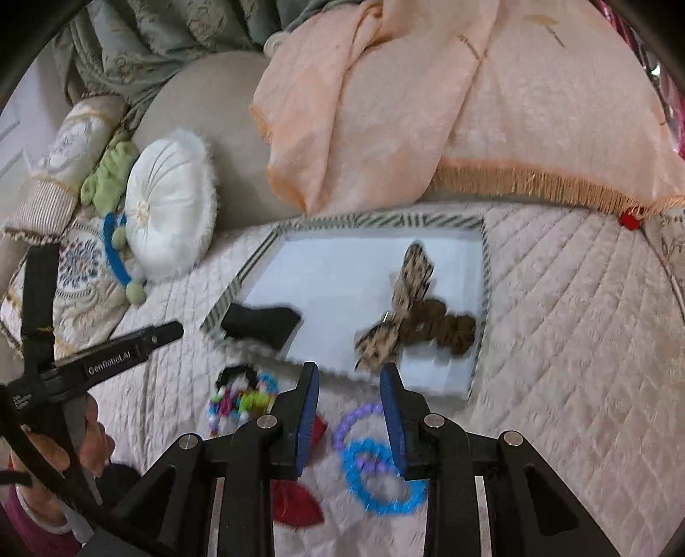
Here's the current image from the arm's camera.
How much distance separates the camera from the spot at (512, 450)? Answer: I'd estimate 5.9 cm.
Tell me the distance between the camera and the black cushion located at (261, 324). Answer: That's 29.4 cm.
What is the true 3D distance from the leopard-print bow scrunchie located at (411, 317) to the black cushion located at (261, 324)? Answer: I'd say 16.6 cm.
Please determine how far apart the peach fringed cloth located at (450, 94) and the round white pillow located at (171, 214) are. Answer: approx 56.9 cm
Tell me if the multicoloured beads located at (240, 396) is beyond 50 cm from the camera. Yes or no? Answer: No.
